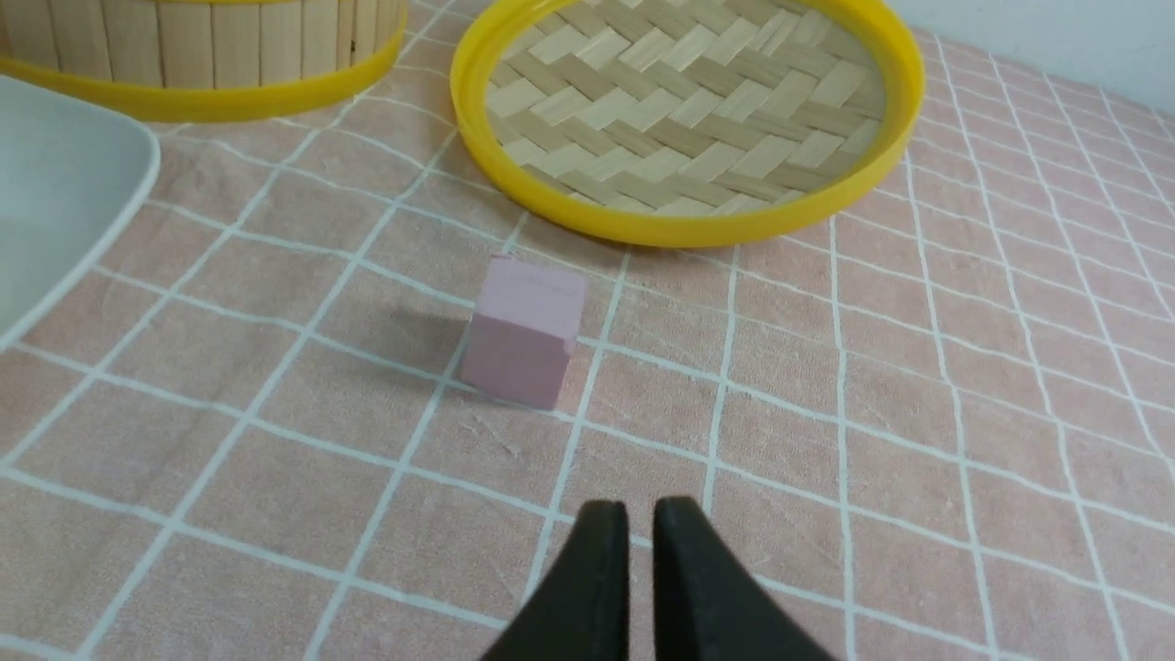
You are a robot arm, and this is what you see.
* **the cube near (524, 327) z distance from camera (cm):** 26.1
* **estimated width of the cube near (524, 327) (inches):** 1.3
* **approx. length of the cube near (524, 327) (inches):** 1.8
